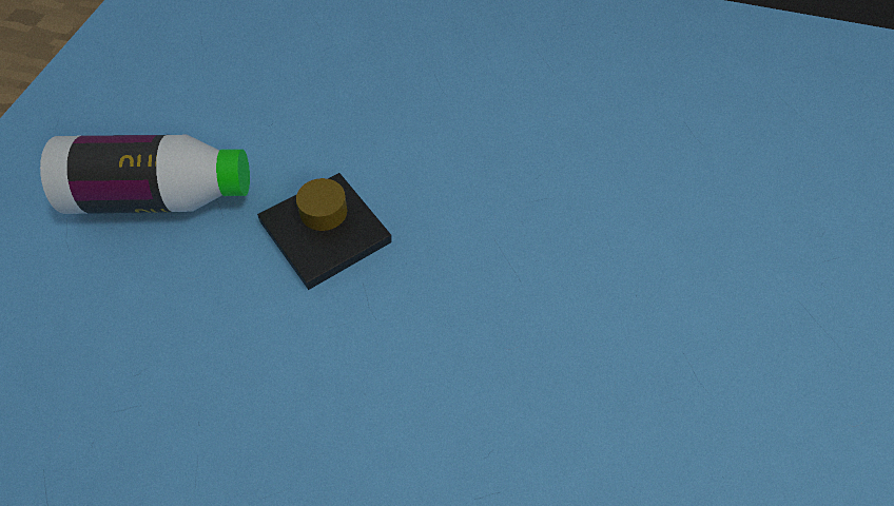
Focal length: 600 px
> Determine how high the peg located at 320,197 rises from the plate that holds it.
0.6 inches
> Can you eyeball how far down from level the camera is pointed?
57°
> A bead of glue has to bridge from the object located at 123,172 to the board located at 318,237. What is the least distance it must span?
0.5 inches
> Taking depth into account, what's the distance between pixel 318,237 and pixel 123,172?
4.7 inches
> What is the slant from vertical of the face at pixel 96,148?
89°
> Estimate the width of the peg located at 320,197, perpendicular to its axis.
1.2 inches
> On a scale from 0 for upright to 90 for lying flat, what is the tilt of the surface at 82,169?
58°
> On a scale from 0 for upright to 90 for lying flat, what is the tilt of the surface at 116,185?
34°
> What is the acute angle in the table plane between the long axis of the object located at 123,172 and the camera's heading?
82°
